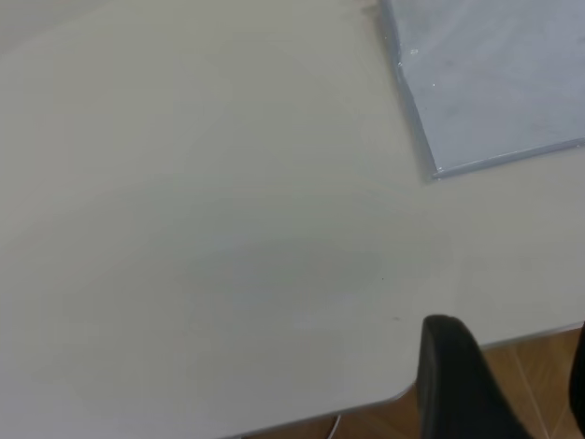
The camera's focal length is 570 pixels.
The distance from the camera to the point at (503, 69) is 58.1 cm.
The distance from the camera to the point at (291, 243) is 52.1 cm.
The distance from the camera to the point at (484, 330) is 47.1 cm.
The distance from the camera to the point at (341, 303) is 49.2 cm.
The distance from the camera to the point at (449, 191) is 53.0 cm.
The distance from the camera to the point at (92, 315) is 50.8 cm.
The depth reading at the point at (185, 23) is 65.1 cm.
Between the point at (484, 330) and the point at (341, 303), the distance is 11.9 cm.
